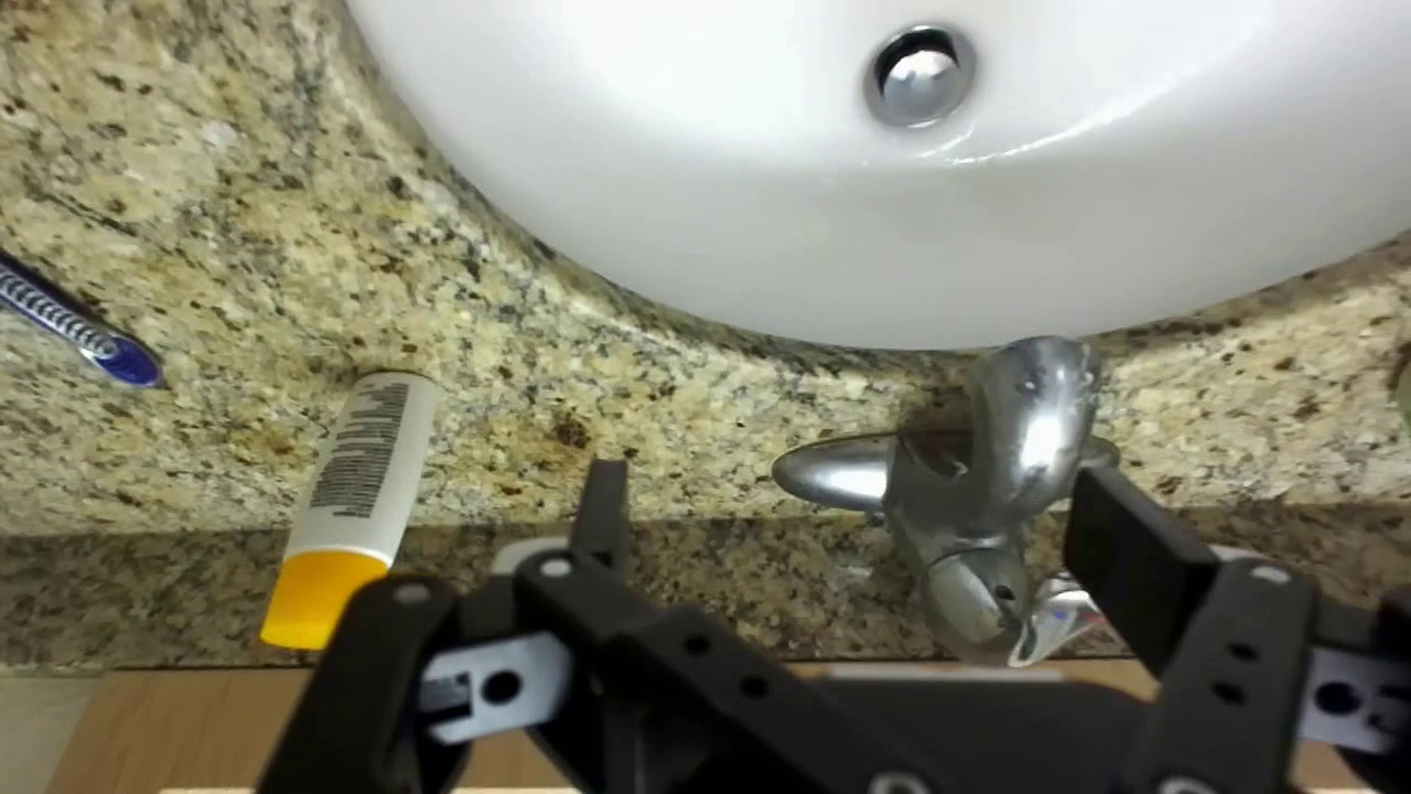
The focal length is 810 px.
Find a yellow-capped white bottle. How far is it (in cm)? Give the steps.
Location: (359, 494)
Opposite edges: (307, 649), (401, 372)
Apparent span = sqrt((401 - 307)^2 + (649 - 372)^2) = 293 px
True span: about 11.7 cm
Depth = focal length * true span / apparent span = 810 * 11.7 / 293 = 32.3 cm
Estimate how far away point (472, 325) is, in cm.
32.7
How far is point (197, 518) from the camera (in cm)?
45.0
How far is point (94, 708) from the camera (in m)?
0.402
